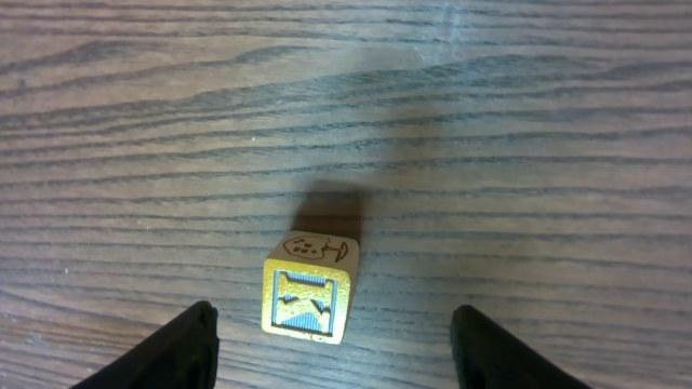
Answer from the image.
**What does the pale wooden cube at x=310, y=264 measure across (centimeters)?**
3.1 centimeters

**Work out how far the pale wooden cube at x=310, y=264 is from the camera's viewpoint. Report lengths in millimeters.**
119 millimeters

